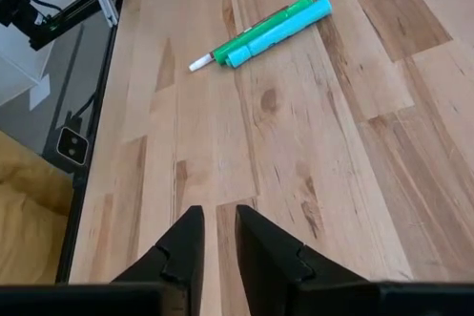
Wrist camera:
If the gripper moves left in the camera's view, relative to the green marker at column 289, row 10 is it heading away from it or toward it?
away from it
To bring the teal marker at column 319, row 10 to the middle of the view, should the viewport pan right or left?
right
